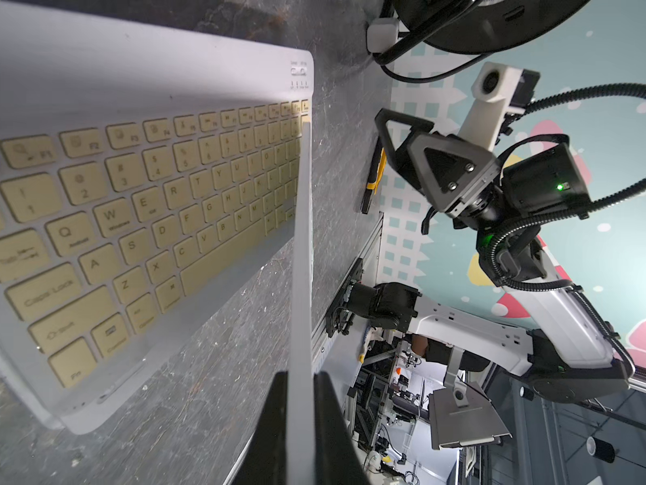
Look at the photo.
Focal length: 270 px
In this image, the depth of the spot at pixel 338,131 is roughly 40.7 cm.
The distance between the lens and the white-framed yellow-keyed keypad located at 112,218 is 11.5 cm.
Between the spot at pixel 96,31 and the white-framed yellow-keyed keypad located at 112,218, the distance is 6.9 cm.
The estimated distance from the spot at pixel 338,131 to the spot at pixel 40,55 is 35.9 cm.
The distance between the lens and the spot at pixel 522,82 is 28.0 cm.
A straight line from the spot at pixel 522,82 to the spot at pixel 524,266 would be 21.1 cm long.
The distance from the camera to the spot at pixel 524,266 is 37.6 cm.
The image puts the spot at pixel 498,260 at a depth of 37.0 cm.
